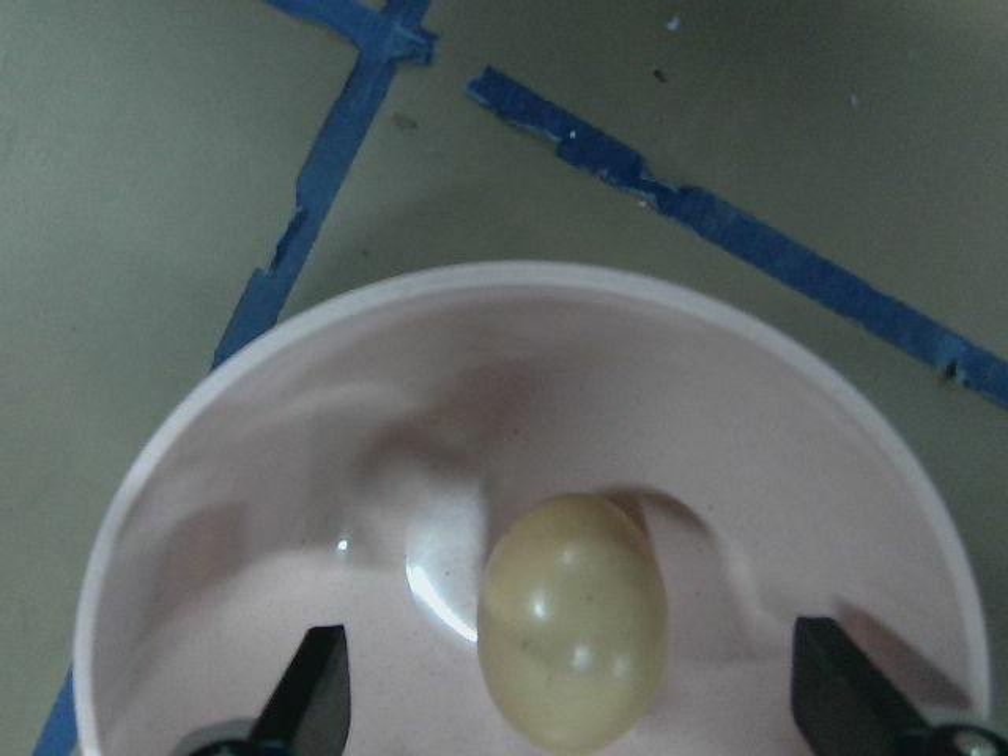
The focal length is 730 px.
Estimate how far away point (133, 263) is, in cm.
17.5
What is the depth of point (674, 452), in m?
0.17
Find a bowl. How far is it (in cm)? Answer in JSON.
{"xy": [340, 476], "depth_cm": 16.4}
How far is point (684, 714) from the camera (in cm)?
17.6
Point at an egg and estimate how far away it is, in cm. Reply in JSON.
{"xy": [572, 618], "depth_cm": 14.9}
